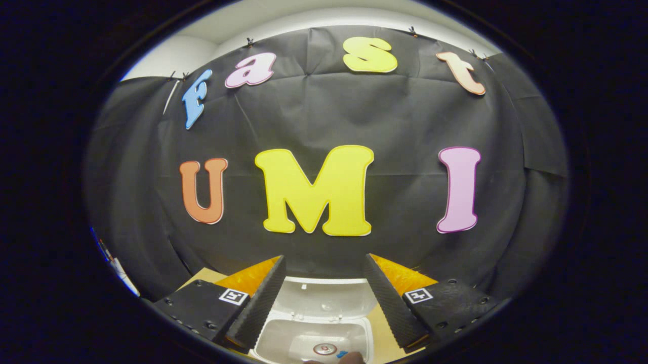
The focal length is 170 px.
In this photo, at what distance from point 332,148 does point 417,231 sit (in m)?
0.39

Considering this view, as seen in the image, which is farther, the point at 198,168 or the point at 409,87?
the point at 198,168

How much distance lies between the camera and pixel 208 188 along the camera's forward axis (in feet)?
1.69

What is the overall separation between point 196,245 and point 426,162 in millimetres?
1026

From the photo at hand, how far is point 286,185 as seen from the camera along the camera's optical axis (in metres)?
0.47

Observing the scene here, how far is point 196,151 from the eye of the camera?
50.7cm

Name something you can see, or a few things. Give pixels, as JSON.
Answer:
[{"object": "pop can", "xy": [324, 348]}, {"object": "bin", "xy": [283, 341]}]

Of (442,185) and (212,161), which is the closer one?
(442,185)

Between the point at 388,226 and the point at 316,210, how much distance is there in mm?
221

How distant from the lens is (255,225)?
0.50 meters

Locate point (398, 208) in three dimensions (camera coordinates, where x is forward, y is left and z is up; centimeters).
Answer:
(43.0, -21.3, -6.8)

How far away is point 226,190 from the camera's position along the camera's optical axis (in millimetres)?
502

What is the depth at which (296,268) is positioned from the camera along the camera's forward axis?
1.652 feet

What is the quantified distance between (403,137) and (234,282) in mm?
500

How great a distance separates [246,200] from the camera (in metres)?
0.49

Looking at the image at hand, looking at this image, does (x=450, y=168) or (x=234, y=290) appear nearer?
(x=234, y=290)

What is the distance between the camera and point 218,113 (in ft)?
1.56

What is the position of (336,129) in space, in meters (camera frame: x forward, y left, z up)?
(0.436, -0.033, 0.190)
